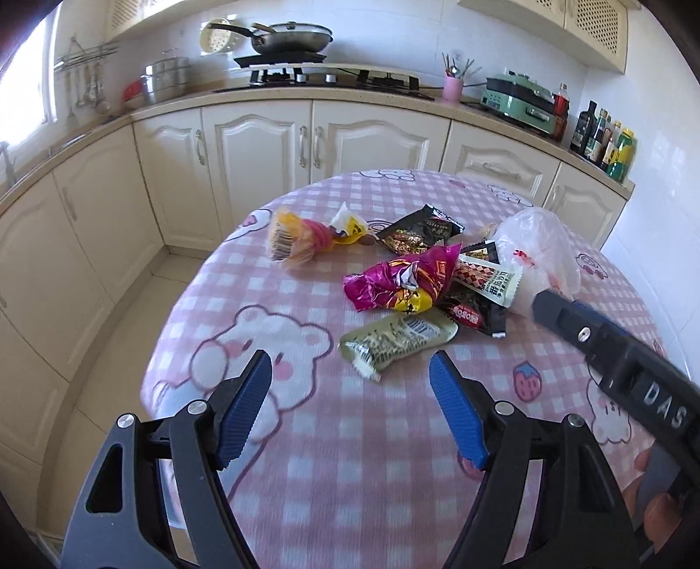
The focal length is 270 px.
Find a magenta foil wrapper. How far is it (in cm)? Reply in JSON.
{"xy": [409, 283], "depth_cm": 16.2}
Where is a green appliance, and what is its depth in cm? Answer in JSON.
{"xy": [511, 95], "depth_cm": 63.3}
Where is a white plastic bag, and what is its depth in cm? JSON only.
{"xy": [530, 240], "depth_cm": 19.0}
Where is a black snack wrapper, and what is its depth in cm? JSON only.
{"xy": [426, 228], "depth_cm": 24.6}
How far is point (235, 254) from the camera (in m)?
0.212
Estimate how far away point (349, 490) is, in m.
0.102
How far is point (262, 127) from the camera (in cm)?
72.6
